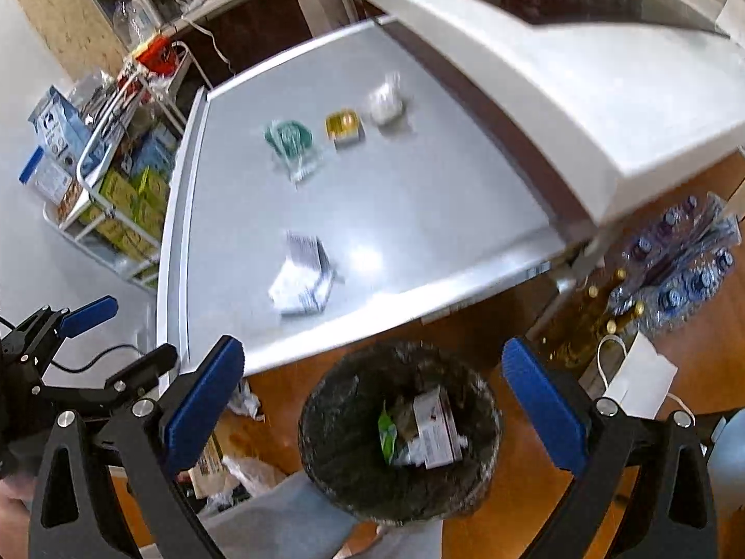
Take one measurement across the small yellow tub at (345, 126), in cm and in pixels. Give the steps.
True span ≈ 3.9 cm
Opposite edges: (327, 134), (361, 122)
Span in pixels = √((361 - 327)² + (134 - 122)²) = 36 px
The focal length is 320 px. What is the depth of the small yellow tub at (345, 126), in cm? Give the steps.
Depth = focal length × true span / span in pixels = 320 × 3.9 / 36 = 34.7 cm
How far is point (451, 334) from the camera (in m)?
0.894
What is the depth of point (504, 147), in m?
0.279
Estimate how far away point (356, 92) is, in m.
0.382
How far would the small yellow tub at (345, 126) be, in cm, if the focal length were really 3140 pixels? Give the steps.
Depth = focal length × true span / span in pixels = 3140 × 3.9 / 36 = 340.2 cm
